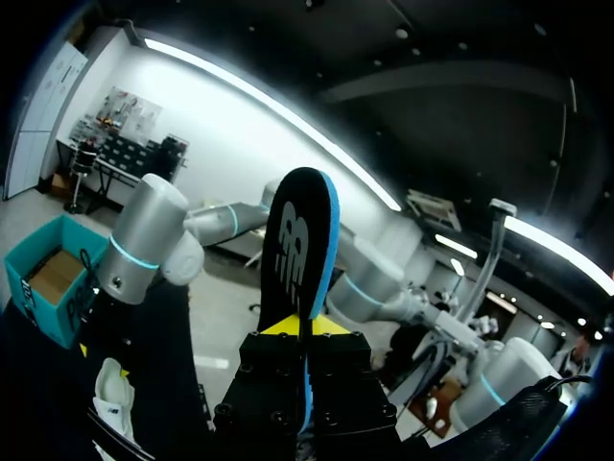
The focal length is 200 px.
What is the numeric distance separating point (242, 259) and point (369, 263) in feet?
10.922

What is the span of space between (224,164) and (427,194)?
3.400 metres

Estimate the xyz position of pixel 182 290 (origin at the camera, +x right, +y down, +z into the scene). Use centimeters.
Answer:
(-56.2, 24.6, 76.4)

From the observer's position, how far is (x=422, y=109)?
80.90 inches

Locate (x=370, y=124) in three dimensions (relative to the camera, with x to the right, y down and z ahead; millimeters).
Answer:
(1135, -2005, 3138)

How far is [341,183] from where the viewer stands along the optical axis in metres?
3.834

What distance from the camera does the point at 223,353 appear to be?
1374mm

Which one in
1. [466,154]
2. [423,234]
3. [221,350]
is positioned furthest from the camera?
[423,234]

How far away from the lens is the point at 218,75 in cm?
191.5

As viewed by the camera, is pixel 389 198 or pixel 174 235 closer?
pixel 174 235

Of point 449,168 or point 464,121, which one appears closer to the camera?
point 464,121

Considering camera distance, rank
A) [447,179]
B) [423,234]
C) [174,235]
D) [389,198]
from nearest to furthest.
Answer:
1. [174,235]
2. [447,179]
3. [389,198]
4. [423,234]

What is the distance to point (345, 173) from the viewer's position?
3816 millimetres

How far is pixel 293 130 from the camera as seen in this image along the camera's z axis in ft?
9.893

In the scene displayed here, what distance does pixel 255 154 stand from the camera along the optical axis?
2.873 m

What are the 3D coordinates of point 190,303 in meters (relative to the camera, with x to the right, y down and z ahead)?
(-1.179, 0.685, 1.713)

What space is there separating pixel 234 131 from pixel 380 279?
2999mm

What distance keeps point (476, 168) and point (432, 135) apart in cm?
92.6

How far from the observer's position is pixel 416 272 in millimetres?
6253

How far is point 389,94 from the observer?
217.3 centimetres

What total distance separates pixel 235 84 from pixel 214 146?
96.9 cm

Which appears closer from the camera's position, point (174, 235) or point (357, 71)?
point (174, 235)

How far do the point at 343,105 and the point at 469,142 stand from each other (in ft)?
7.010
